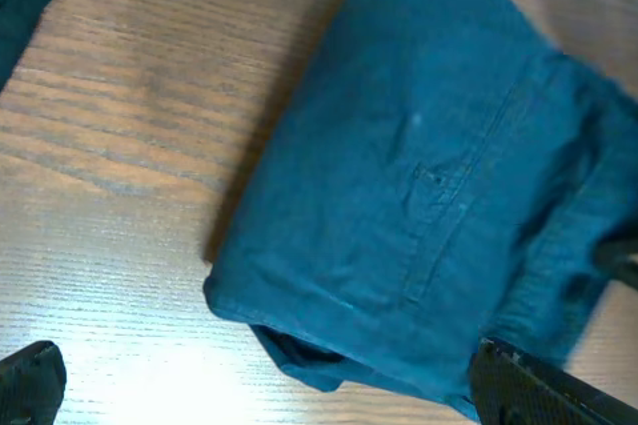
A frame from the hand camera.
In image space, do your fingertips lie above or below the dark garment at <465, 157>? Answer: below
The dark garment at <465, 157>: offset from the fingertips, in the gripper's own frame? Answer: 12.9 centimeters to the right, 2.1 centimeters down and 19.7 centimeters forward
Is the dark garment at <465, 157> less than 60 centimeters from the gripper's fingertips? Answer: yep
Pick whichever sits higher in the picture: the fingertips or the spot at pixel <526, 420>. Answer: the fingertips
